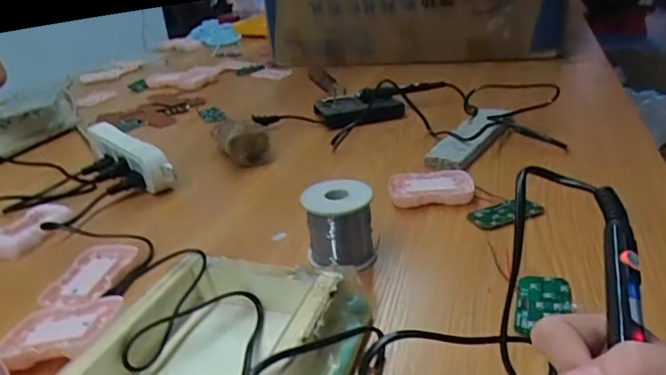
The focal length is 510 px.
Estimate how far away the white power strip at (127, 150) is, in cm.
67.0
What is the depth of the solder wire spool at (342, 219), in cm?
46.2
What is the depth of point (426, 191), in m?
0.553
